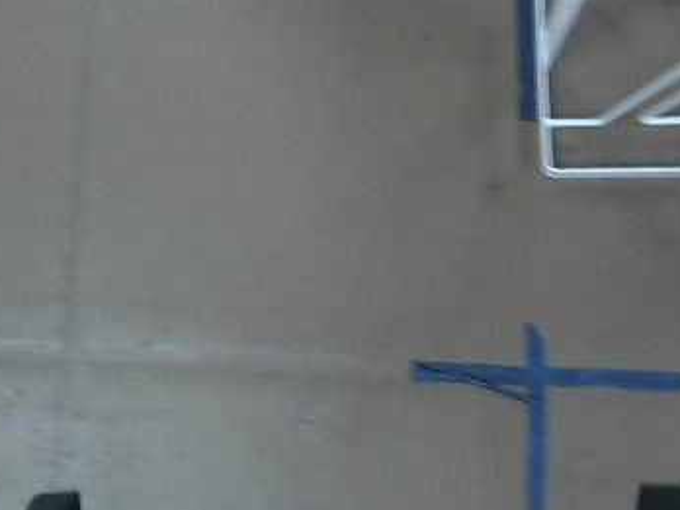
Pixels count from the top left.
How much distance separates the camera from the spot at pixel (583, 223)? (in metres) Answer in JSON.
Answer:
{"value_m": 0.489}
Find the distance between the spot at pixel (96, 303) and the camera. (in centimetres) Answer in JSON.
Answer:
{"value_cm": 50.2}
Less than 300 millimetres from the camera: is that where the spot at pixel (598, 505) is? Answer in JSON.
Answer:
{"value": false}
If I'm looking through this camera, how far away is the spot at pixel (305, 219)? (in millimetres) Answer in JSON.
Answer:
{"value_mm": 500}
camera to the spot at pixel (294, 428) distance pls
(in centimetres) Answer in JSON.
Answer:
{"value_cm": 48.8}
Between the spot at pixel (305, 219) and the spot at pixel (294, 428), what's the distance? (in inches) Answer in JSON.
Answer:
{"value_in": 4.4}
